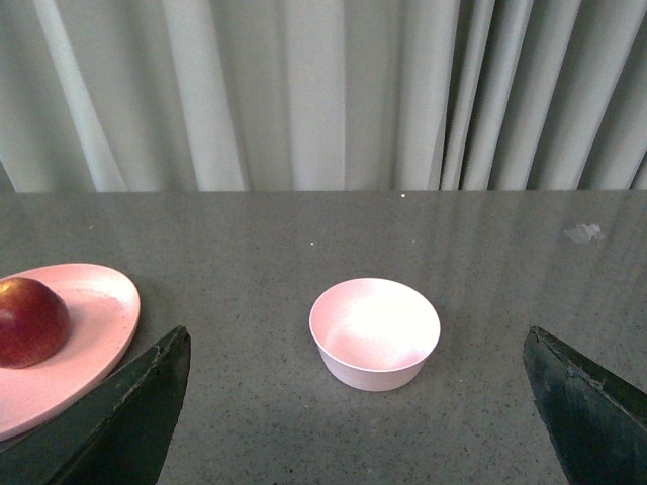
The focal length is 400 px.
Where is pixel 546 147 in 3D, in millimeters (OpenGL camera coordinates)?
(383, 173, -688)

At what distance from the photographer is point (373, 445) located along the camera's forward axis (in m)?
0.325

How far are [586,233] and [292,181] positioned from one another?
1.575ft

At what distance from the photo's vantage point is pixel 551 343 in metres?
0.091

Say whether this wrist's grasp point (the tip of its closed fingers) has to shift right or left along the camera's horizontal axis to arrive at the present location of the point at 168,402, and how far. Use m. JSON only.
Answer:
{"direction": "left", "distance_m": 0.042}

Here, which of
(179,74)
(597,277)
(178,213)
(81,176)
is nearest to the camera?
(597,277)

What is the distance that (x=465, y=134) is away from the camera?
65.4cm

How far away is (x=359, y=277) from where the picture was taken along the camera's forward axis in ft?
1.682

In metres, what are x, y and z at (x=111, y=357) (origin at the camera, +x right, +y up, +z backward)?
(-0.205, -0.106, -0.387)

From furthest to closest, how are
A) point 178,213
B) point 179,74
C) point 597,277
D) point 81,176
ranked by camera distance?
point 81,176 > point 178,213 > point 179,74 > point 597,277

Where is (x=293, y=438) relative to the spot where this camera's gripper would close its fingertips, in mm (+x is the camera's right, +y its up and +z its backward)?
(-33, -135, -230)

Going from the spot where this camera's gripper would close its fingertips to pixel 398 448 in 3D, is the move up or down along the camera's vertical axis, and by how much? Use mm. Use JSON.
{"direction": "down", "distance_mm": 139}

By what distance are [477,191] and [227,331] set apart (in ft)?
1.708

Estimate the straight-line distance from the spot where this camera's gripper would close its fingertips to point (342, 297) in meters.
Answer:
0.336

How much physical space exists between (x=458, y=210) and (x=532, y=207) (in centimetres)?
12.7

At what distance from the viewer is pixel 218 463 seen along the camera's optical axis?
1.026 feet

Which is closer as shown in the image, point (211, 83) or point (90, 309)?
point (90, 309)

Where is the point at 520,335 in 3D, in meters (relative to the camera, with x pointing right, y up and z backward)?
(0.207, -0.094, -0.423)

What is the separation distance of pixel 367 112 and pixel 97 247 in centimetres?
46.0

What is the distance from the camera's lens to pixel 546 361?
90 millimetres

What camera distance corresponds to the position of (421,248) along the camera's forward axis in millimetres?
568

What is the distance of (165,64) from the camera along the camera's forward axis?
2.066 feet

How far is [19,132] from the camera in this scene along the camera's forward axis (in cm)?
68.0

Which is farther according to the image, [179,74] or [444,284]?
[179,74]

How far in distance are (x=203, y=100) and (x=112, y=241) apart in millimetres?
259

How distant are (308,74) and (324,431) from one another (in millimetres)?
505
